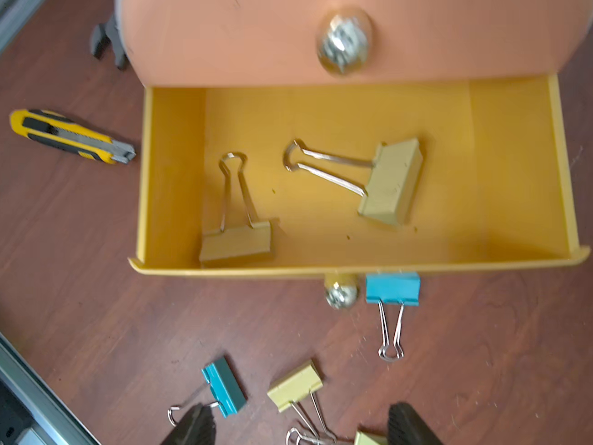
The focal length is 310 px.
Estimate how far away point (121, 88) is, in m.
0.357
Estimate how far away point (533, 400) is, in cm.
30.2
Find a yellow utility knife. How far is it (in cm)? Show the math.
Location: (42, 125)
Opposite edges: (11, 113), (131, 159)
Size in the image = √((131 − 11)² + (159 − 113)²) = 129 px
True size ≈ 15.0 cm
Depth = focal length × true size / size in the image = 310 × 15.0 / 129 = 36.0 cm
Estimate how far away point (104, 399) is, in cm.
32.4
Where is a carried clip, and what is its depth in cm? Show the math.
Location: (239, 241)
Opposite edges: (235, 152), (235, 257)
Size in the image = 257 − 152 = 105 px
True size ≈ 7.6 cm
Depth = focal length × true size / size in the image = 310 × 7.6 / 105 = 22.4 cm
